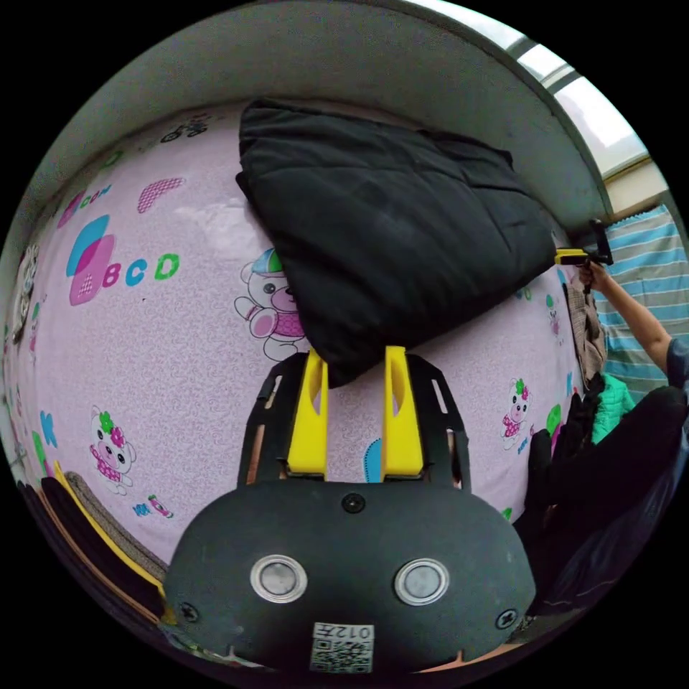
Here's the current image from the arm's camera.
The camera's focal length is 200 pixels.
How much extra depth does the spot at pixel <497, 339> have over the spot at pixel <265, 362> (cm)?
7.8 centimeters
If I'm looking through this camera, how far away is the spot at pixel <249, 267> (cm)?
17.1 centimeters
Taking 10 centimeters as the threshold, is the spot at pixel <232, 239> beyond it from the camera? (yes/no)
Yes
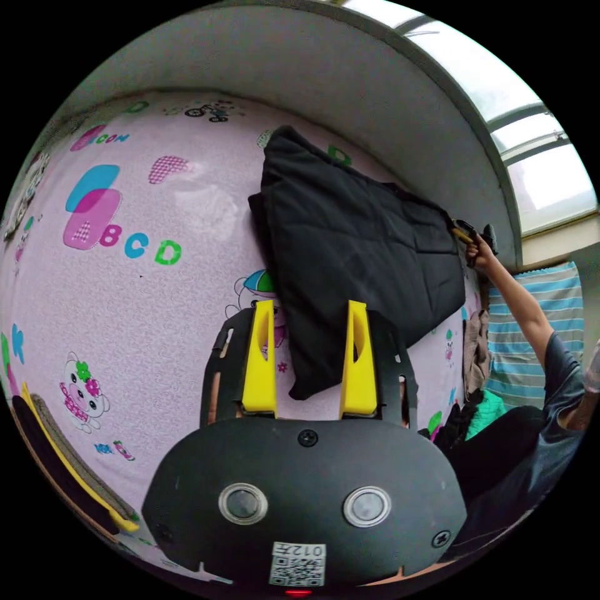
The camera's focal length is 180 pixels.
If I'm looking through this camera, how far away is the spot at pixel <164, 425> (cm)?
13.2 centimeters
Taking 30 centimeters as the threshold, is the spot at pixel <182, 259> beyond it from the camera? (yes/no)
No
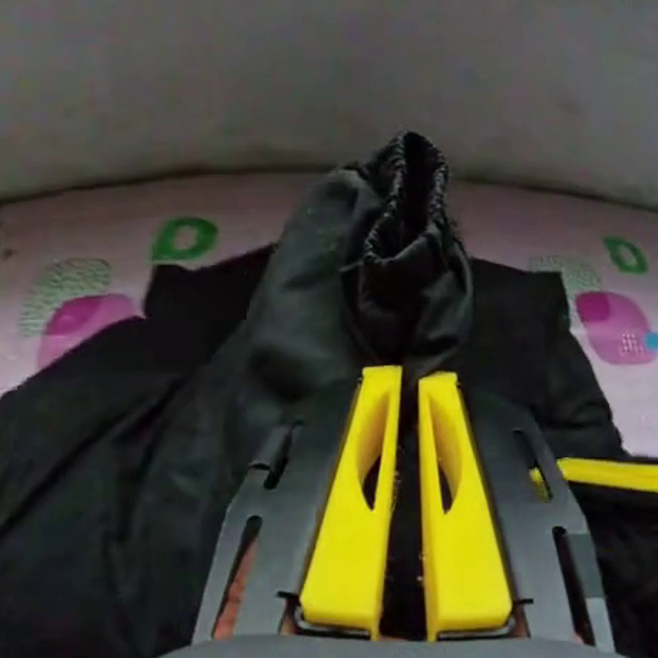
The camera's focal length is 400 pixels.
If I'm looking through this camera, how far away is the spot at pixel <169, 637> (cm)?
17.9 centimeters
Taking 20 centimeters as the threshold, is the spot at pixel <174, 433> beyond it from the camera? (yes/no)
Yes
